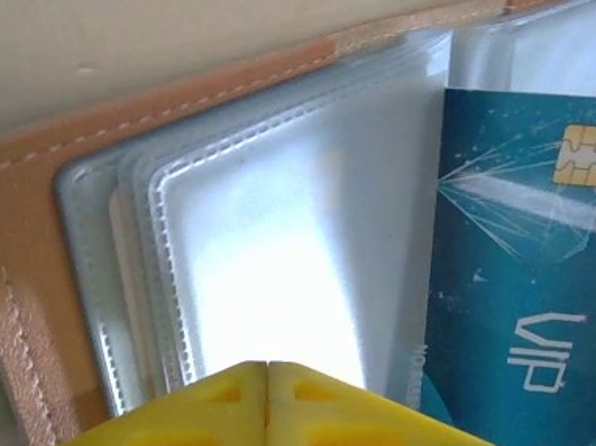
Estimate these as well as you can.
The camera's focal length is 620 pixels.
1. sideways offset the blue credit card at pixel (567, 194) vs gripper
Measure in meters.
Right 0.055 m.
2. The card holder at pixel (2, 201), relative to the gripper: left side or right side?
Left.
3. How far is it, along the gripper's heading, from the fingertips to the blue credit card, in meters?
0.031 m.
